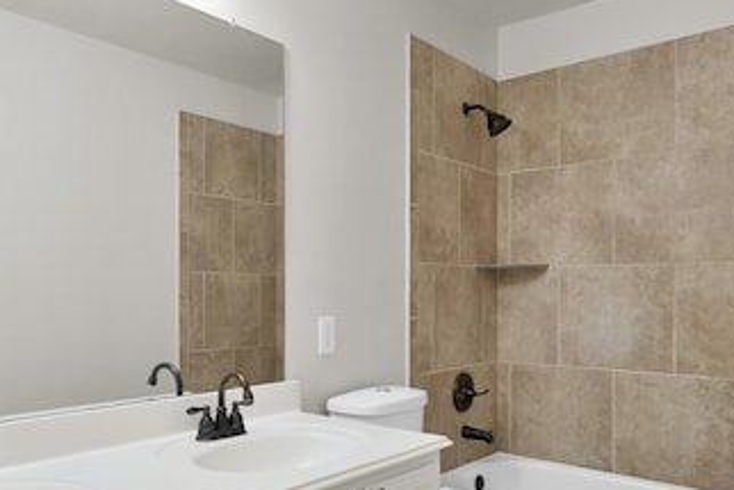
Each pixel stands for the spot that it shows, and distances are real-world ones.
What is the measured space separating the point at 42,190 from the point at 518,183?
2277 millimetres

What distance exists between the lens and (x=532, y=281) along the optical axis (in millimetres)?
3134

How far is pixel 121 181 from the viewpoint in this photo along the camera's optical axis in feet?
5.32

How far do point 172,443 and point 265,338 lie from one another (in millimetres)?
491

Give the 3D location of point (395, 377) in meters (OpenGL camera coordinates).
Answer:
(0.10, -0.51, -2.51)

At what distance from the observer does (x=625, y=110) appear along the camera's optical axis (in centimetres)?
297

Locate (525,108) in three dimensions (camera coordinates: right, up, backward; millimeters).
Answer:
(697, 610, -3226)

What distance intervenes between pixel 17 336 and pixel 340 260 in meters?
1.14

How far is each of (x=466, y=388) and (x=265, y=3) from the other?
175cm

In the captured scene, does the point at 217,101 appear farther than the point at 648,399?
No

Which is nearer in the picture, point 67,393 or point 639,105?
point 67,393

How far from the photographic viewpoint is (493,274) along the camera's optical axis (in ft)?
10.5

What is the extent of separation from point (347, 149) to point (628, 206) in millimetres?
1292

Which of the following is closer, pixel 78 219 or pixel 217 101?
pixel 78 219

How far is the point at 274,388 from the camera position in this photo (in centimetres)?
196

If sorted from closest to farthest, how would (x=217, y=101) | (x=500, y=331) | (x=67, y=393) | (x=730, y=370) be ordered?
(x=67, y=393), (x=217, y=101), (x=730, y=370), (x=500, y=331)

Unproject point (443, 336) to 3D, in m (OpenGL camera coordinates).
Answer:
(0.30, -0.39, -2.80)

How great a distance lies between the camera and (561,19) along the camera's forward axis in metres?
3.17

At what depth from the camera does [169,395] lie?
170 centimetres

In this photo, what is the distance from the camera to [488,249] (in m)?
3.18

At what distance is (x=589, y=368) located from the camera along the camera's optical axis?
2957 mm

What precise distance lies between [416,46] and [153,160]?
138 centimetres

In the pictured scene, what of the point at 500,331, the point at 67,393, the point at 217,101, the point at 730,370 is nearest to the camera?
the point at 67,393
